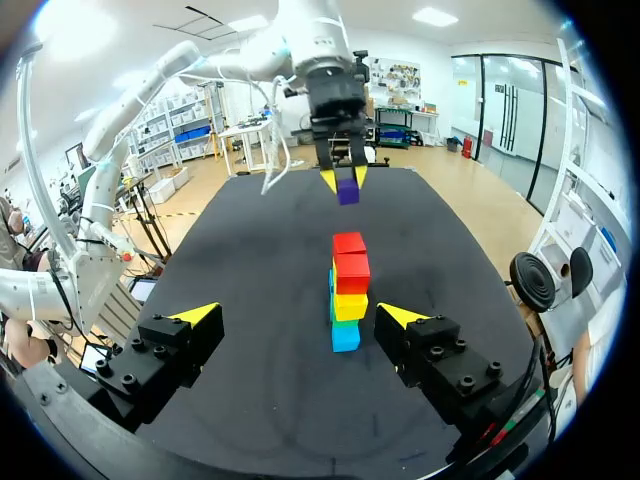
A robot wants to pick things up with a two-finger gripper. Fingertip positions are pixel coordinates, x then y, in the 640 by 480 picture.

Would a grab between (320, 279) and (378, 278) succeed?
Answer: Yes

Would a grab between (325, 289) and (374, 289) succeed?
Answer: Yes

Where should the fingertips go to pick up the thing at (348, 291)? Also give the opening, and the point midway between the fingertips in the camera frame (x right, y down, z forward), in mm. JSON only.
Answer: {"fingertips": [[324, 277], [374, 275]], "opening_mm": 55, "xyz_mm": [46, 47, 223]}

